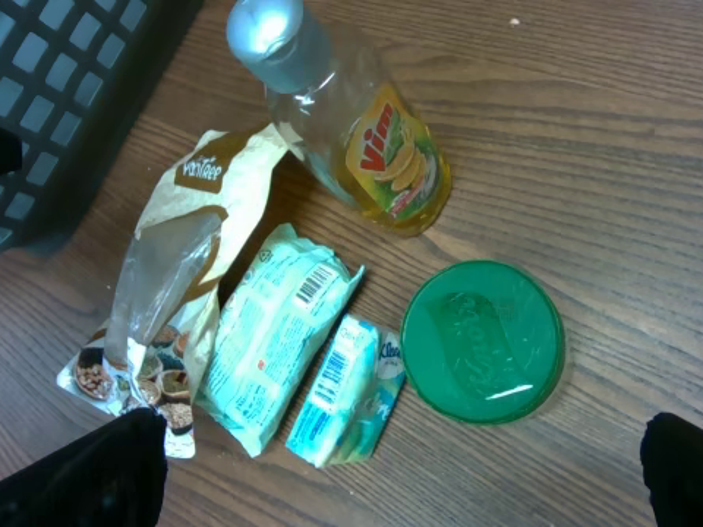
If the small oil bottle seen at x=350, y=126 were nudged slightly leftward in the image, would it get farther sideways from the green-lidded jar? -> yes
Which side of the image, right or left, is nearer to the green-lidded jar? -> right
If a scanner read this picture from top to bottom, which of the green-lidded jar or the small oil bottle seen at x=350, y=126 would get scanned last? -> the green-lidded jar
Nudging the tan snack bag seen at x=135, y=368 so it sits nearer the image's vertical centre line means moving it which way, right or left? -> right
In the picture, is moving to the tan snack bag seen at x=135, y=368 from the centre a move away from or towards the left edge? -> towards
